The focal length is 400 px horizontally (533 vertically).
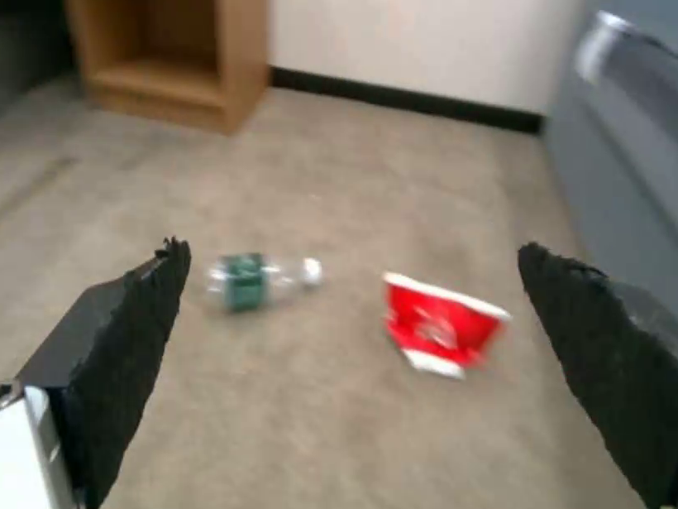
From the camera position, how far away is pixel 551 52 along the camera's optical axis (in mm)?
1084

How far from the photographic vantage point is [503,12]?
1.064 metres

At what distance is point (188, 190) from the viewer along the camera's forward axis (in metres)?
0.819

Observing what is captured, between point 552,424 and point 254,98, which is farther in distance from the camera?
point 254,98

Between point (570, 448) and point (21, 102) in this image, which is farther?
point (21, 102)

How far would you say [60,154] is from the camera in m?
0.865

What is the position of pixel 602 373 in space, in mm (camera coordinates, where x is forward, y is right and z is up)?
(94, 60, -20)

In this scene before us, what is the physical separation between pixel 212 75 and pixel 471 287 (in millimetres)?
793

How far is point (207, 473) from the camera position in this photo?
17.35 inches

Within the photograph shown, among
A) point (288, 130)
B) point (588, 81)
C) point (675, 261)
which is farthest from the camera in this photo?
point (288, 130)

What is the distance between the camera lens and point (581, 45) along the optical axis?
95.2 cm

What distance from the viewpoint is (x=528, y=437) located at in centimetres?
51.8

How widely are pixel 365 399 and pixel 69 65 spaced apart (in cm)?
129.2

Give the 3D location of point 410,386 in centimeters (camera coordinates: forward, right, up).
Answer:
(55.3, 9.7, -13.5)

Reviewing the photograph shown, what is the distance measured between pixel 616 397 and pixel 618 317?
1.3 cm

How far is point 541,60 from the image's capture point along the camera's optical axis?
3.603 feet

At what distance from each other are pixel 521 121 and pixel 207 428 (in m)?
1.076

